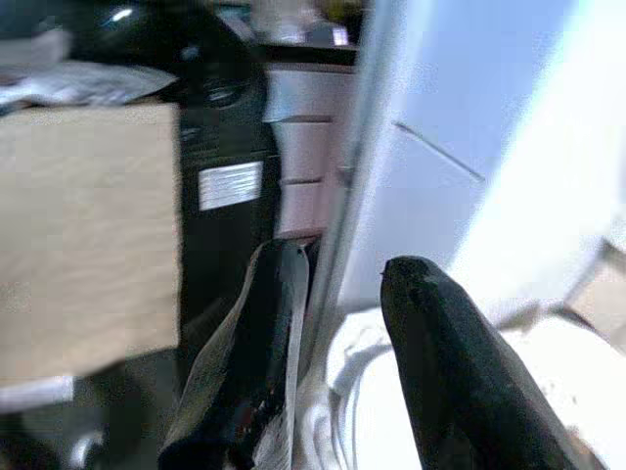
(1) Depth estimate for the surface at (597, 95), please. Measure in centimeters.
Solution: I'd estimate 24.8 cm.
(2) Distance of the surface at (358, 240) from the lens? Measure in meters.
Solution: It's roughly 0.440 m from the lens.
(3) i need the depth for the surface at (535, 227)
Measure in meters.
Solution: The depth is 0.323 m.
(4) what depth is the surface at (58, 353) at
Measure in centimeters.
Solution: Estimated at 41.3 cm.
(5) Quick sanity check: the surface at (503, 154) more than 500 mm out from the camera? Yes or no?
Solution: No.
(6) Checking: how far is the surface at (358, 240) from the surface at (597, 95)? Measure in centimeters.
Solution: Roughly 25.1 cm in a straight line.
